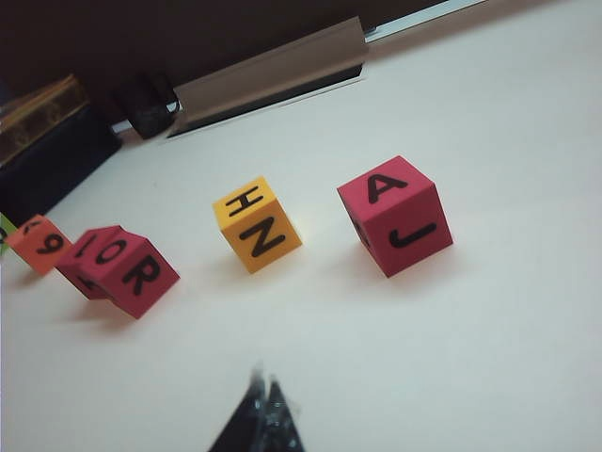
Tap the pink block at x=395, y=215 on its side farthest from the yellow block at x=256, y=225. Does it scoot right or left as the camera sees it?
left
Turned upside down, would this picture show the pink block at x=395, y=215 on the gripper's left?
yes
